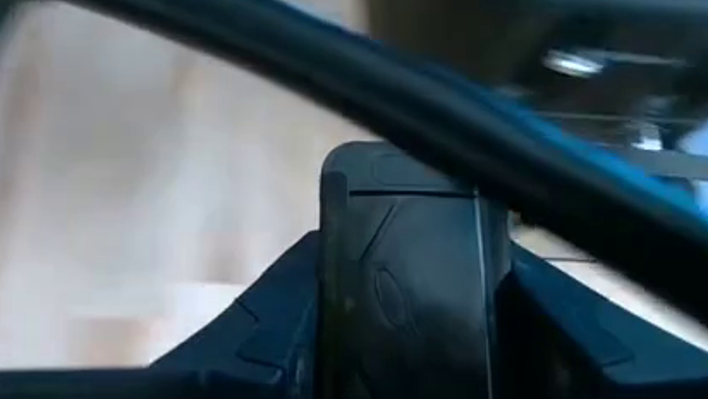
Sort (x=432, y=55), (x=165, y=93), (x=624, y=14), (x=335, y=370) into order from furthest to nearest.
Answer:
(x=165, y=93), (x=432, y=55), (x=624, y=14), (x=335, y=370)

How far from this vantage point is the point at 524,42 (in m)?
0.281

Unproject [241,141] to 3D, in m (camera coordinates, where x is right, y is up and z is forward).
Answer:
(-0.073, 0.038, 0.361)

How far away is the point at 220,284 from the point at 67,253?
86 mm

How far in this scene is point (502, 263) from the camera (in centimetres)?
8.7

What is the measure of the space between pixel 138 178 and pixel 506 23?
0.747ft

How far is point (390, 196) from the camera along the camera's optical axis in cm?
8.7

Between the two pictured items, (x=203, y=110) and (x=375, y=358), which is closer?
(x=375, y=358)

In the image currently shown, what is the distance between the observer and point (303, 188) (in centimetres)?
36.1

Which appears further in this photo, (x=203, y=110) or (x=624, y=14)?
(x=203, y=110)

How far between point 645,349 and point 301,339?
39 mm

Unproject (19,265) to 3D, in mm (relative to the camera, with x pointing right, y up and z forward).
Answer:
(-181, -36, 301)

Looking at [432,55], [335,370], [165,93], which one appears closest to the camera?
[335,370]

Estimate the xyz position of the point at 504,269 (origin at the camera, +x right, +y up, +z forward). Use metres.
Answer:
(0.023, -0.011, 0.087)

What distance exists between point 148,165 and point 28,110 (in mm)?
79

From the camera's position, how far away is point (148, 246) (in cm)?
32.4

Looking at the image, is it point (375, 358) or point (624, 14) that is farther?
point (624, 14)

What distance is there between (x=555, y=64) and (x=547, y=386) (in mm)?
247

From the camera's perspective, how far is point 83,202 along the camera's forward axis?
0.321m

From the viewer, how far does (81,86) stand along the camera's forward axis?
34.4cm

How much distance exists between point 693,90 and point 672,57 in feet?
0.152

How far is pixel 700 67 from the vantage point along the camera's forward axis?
0.314 meters

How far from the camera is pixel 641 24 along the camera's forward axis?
0.276 m
